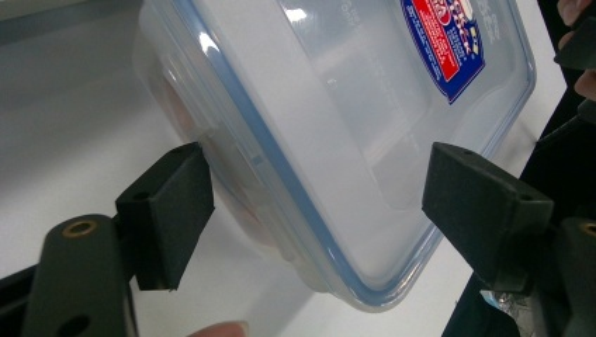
Operator: What is the depth value of point (x=553, y=70) (metres)? Reply in plain English.
Robot: Somewhere near 0.411 meters.
Operator: How far is point (x=316, y=299) from where the picture was taken (metres)? Reply in plain English.
Robot: Point (x=316, y=299) sits about 0.158 meters away.
Operator: how far is it point (x=512, y=225) to point (x=205, y=38)
(in metres) Reply in plain English.
Robot: roughly 0.082 meters
Operator: From this vantage point, how far off is point (x=69, y=86) (metres)? Reply in plain English.
Robot: Point (x=69, y=86) sits about 0.107 meters away.
Operator: Quick one: point (x=512, y=225) nearer the lens than point (x=87, y=138)?
Robot: yep
